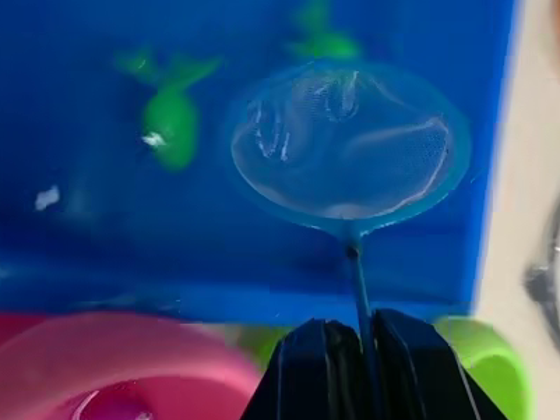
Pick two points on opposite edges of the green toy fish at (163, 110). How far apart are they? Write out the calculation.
Real span ≈ 3.2 cm
Edges: (158, 159), (169, 65)
Span in the image = √((169 - 158)² + (159 - 65)²) = 95 px
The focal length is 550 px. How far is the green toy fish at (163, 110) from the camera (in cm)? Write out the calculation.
Depth = focal length × real span / span in the image = 550 × 3.2 / 95 = 18.5 cm
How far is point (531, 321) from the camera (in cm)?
44.5
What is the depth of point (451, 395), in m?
0.067
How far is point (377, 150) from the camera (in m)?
0.170
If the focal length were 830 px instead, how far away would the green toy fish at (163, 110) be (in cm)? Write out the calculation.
Depth = focal length × real span / span in the image = 830 × 3.2 / 95 = 28.0 cm
